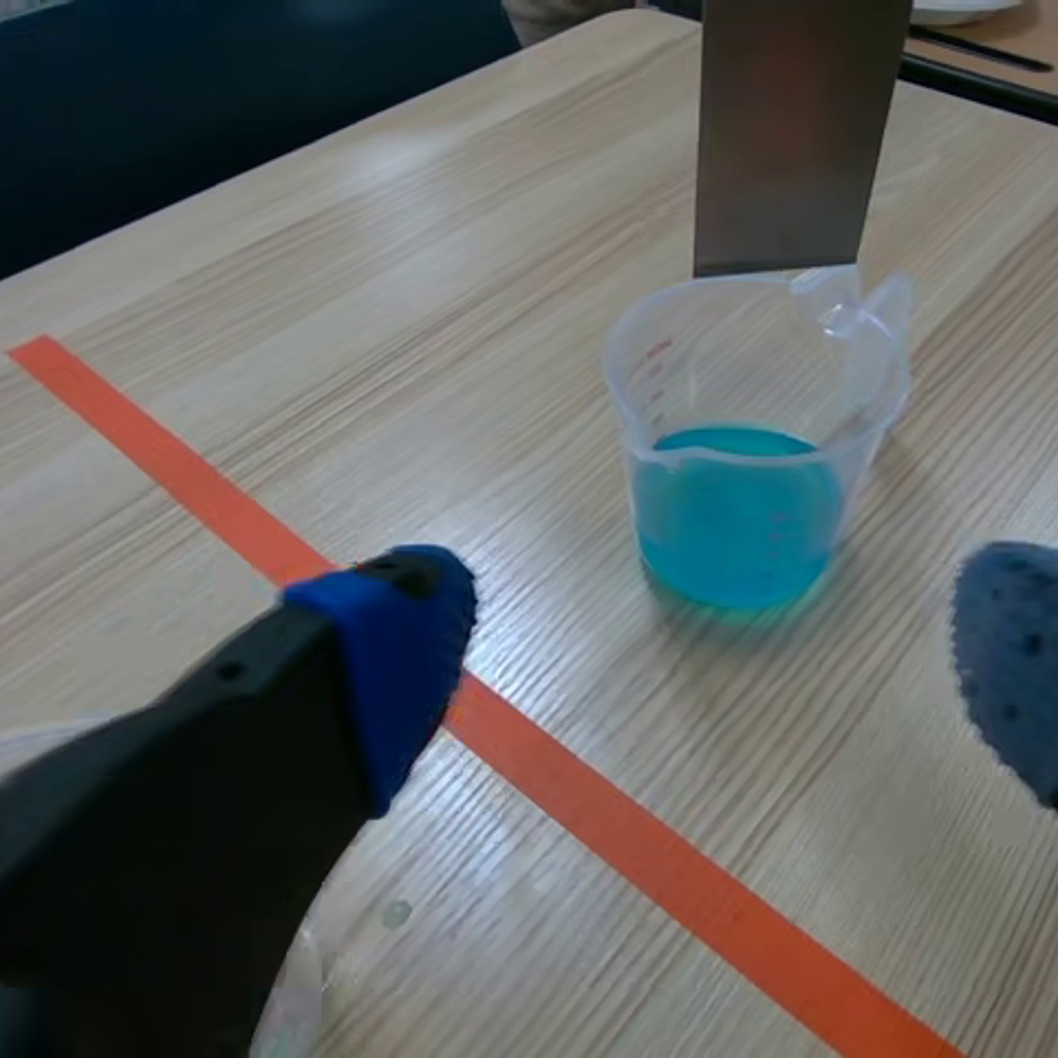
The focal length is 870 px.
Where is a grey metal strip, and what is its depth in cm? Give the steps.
Position in the image: (794, 133)
Edges: (700, 134), (881, 142)
Size in pixels = sqrt((881 - 700)**2 + (142 - 134)**2) = 181 px
Actual size ~ 4.3 cm
Distance from the camera = focal length * actual size / size in pixels = 870 * 4.3 / 181 = 20.7 cm
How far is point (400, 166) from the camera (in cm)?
52.7
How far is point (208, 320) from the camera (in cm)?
42.6
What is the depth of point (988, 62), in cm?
62.4
